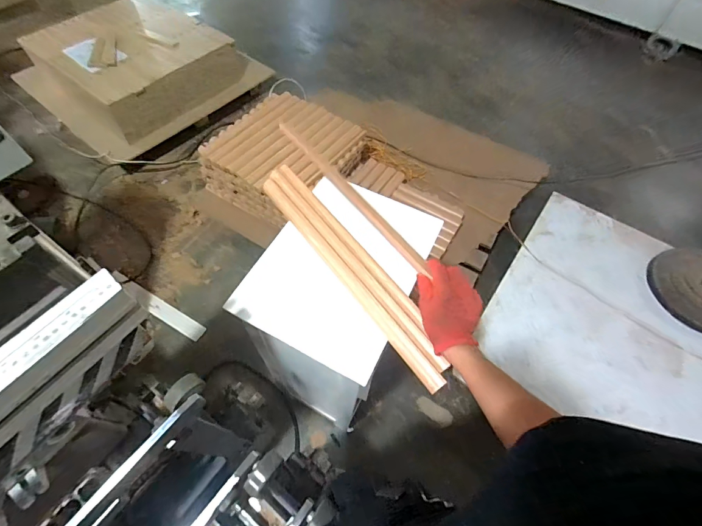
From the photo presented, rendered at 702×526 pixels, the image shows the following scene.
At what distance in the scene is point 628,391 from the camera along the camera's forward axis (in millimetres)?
1485

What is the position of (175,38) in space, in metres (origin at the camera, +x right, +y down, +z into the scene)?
(-0.985, -1.260, 1.968)

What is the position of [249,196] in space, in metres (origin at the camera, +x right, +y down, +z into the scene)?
(-0.440, -0.287, 1.552)

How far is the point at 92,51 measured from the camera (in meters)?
1.722

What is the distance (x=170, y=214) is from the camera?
5.857ft

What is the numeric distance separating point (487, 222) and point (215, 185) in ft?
4.103

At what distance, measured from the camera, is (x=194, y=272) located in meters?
1.643

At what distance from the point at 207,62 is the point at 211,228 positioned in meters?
0.937

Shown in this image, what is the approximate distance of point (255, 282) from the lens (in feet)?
2.346

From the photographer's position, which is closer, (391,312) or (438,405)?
(391,312)

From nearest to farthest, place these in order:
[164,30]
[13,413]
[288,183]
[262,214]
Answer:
[13,413], [288,183], [262,214], [164,30]

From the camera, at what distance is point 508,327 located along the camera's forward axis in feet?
4.655

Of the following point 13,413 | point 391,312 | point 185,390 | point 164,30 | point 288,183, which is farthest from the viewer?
point 164,30

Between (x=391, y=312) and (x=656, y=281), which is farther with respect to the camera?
(x=656, y=281)

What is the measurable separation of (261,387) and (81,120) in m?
1.629

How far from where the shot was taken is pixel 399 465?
1359 millimetres

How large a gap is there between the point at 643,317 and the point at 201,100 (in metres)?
2.403

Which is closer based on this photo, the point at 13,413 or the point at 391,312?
the point at 13,413

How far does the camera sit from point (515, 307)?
63.30 inches

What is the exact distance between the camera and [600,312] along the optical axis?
4.887 feet

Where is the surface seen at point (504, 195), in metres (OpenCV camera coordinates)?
(0.806, -0.358, 1.943)

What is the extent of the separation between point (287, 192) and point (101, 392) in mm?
737

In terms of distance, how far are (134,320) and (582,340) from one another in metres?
1.625
